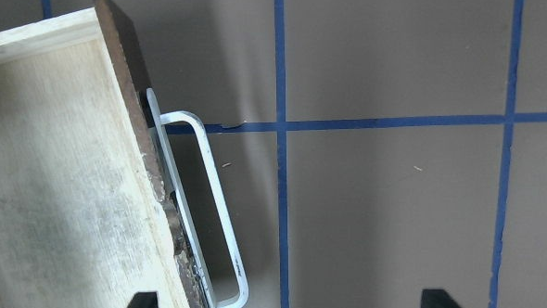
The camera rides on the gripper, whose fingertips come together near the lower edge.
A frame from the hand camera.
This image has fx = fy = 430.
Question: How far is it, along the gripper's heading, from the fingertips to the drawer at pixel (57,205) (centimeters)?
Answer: Around 20.2 centimeters

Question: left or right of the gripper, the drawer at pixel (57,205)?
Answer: Left

